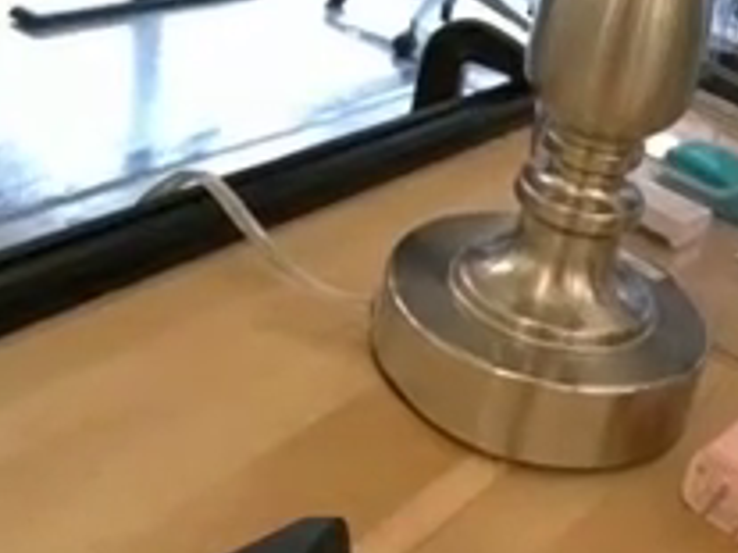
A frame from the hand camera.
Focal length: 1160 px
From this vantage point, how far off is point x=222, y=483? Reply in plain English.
Seen from the camera, point x=222, y=483 lies at a depth of 0.373 meters.
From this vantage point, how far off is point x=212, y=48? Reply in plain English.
Seen from the camera, point x=212, y=48 lies at a depth of 3.176 meters.
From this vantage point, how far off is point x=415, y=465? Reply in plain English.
Seen from the camera, point x=415, y=465 lies at a depth of 0.392 meters.
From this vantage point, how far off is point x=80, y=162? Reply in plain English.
Seen from the camera, point x=80, y=162 lies at a depth of 2.517 meters.
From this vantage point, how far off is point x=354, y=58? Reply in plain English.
Seen from the camera, point x=354, y=58 lies at a depth of 3.314 meters.
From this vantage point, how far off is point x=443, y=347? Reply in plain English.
Seen from the camera, point x=443, y=347 lies at a depth of 0.400 meters.
